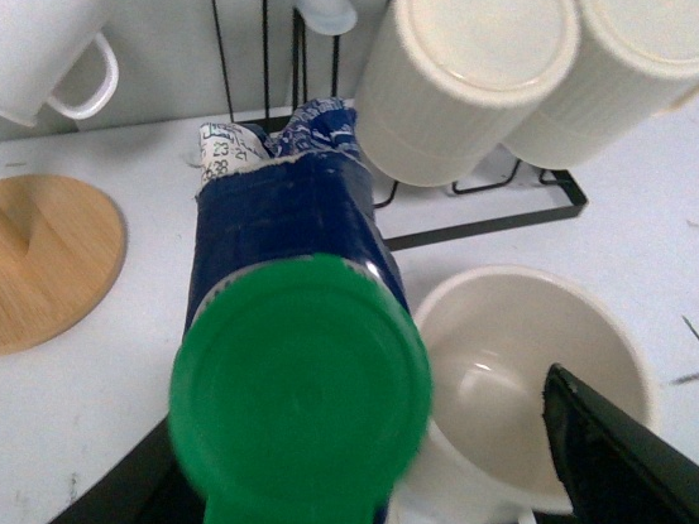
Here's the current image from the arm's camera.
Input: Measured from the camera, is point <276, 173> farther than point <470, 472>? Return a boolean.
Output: False
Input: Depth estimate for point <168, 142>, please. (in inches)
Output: 14.2
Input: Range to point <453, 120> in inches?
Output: 7.9
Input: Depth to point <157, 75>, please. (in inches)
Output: 12.8
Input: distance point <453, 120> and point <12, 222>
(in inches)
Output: 9.4
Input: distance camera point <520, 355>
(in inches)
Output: 9.6
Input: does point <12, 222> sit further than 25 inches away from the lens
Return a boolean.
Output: False
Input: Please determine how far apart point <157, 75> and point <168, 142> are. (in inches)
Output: 2.0
